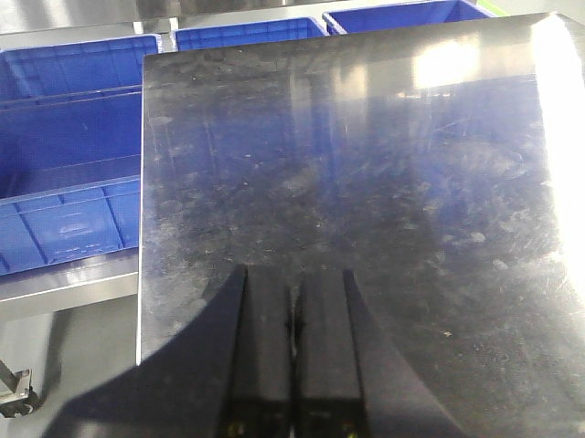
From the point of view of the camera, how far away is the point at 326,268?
0.990ft

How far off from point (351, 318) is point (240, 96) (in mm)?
415

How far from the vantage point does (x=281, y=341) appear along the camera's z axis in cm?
9.0

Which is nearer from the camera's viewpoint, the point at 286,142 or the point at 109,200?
the point at 286,142

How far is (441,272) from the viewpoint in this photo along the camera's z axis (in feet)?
0.98

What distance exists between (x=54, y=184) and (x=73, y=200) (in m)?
0.26

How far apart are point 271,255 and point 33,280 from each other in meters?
0.61

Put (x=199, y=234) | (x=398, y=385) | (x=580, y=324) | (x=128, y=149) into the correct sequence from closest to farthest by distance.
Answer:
(x=398, y=385), (x=580, y=324), (x=199, y=234), (x=128, y=149)

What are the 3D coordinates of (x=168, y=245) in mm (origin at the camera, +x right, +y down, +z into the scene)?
(-79, 33, 314)

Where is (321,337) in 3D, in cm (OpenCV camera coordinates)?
(0.8, 2.7, 8.9)

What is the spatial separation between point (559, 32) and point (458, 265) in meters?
0.45

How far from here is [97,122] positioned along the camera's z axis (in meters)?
0.93

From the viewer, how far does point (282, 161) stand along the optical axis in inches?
15.56

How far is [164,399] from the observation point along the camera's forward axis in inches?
2.57

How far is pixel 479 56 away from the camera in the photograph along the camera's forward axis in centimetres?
54.1

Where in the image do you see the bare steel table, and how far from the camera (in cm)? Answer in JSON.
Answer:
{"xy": [366, 182], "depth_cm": 37.2}

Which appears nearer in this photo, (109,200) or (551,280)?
(551,280)

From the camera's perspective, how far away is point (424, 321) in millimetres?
270
